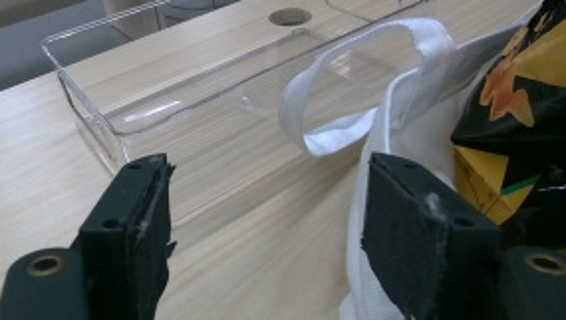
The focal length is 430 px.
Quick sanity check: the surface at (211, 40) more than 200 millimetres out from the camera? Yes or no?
yes

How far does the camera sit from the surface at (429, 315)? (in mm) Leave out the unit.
79

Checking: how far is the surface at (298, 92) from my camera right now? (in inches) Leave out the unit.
8.4

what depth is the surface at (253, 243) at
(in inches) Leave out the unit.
10.1

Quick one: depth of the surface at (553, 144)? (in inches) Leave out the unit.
6.4

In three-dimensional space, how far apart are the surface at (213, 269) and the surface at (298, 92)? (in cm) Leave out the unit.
11.0

